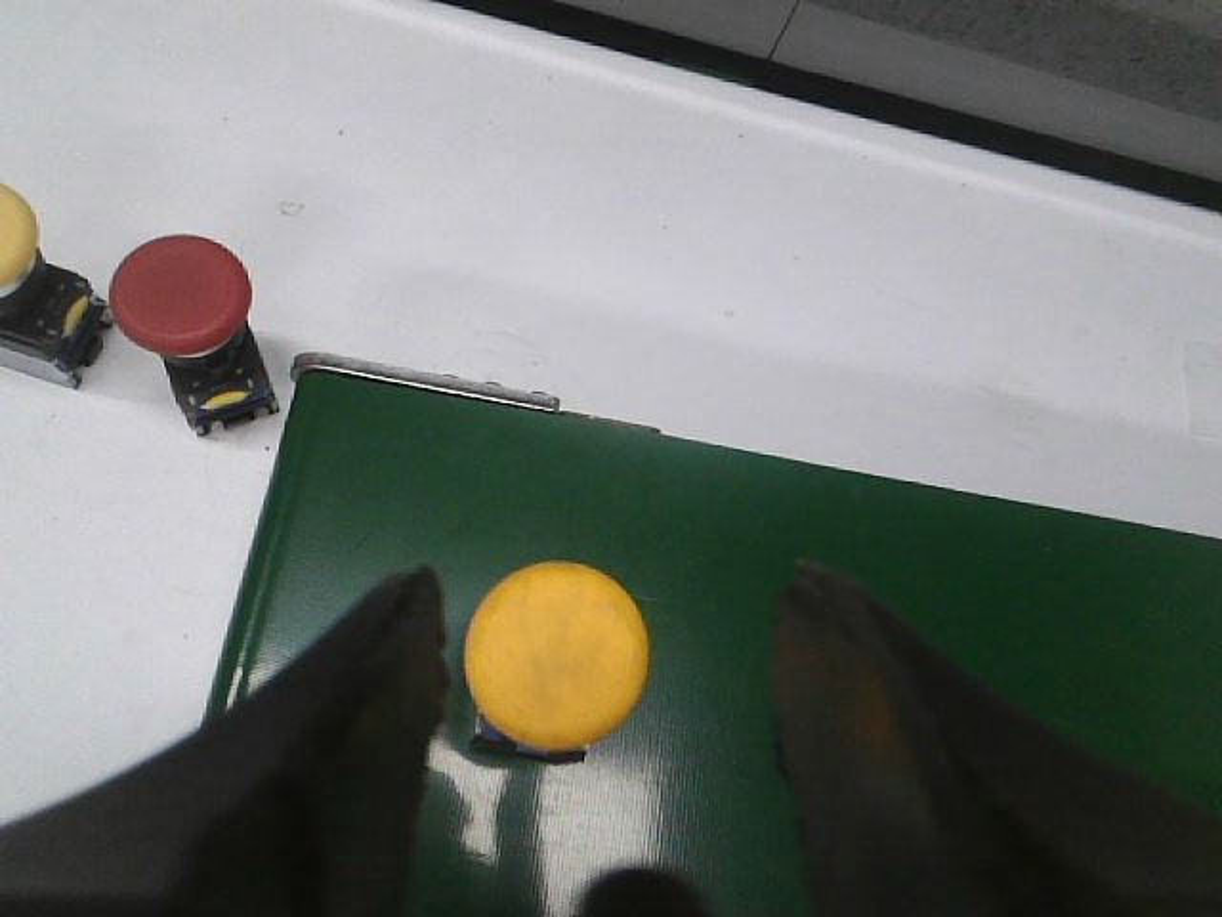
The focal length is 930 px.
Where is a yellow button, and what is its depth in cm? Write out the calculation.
Position in the image: (558, 639)
Endpoints: (464, 656), (648, 656)
Apparent size = 648 - 464 = 184 px
Physical size ≈ 3.9 cm
Distance from the camera = focal length * physical size / apparent size = 930 * 3.9 / 184 = 19.7 cm
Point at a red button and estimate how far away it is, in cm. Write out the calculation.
Position in the image: (180, 291)
Endpoints: (180, 235), (180, 356)
Apparent size = 356 - 235 = 121 px
Physical size ≈ 3.7 cm
Distance from the camera = focal length * physical size / apparent size = 930 * 3.7 / 121 = 28.4 cm
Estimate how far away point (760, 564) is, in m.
0.283
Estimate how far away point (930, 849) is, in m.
0.078
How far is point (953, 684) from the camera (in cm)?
8.9
